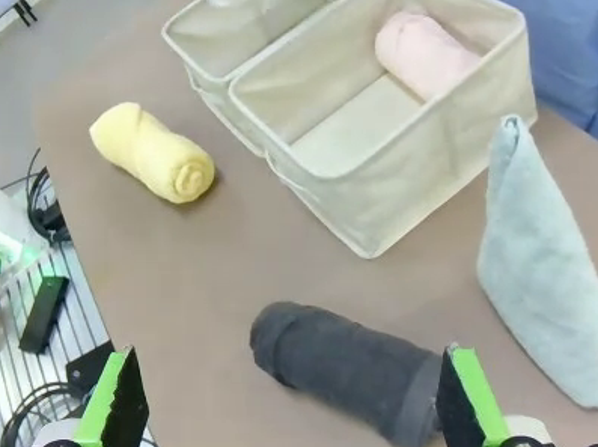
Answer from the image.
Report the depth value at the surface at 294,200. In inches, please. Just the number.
26.3
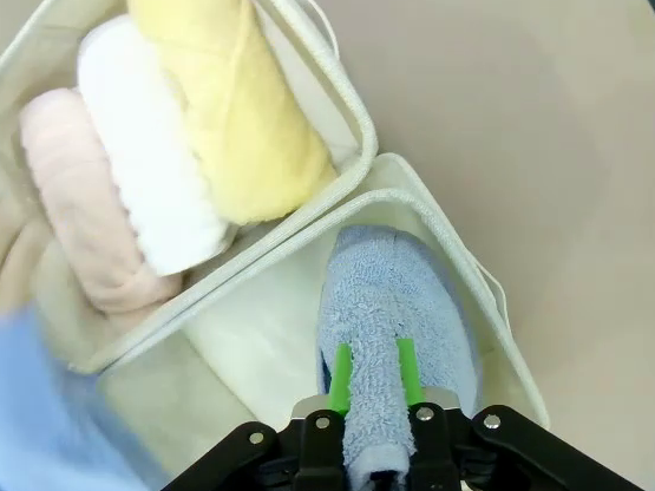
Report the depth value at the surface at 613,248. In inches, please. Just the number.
13.5
